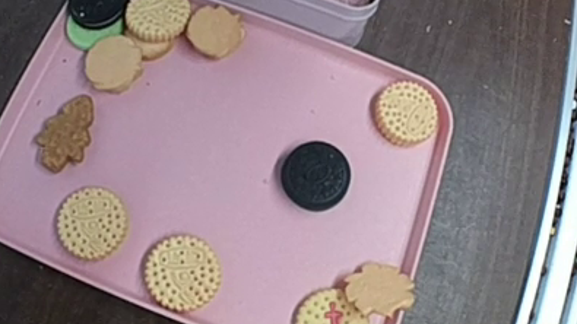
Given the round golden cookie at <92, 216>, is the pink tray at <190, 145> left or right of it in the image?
right
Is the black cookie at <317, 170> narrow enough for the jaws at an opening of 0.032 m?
no
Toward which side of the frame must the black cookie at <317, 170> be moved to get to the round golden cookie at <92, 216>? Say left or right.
left
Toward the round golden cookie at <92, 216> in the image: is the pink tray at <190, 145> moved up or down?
down
